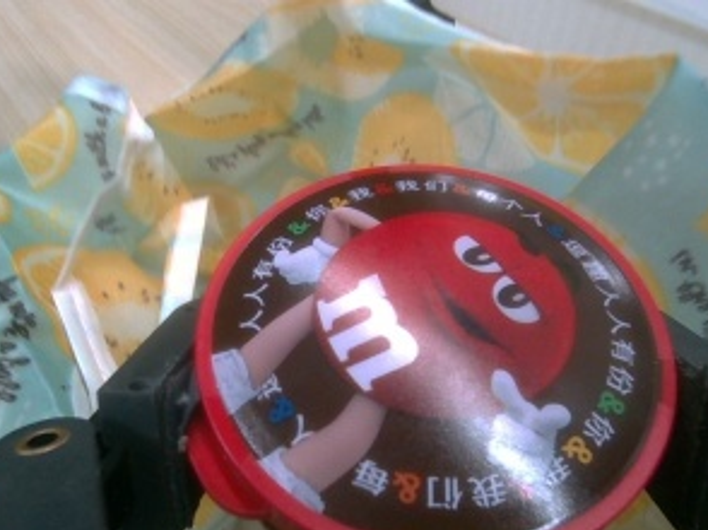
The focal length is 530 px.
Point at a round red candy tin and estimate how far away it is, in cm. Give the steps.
Pixel: (437, 367)
Edges: (198, 371), (673, 371)
Apparent size = 673 - 198 = 475 px
Physical size ≈ 6.6 cm
Distance from the camera = focal length × physical size / apparent size = 530 × 6.6 / 475 = 7.4 cm
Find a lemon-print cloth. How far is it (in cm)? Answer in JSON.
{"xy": [355, 85], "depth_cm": 15.6}
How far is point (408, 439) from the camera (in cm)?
6.6
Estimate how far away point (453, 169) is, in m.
0.10
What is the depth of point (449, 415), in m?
0.07
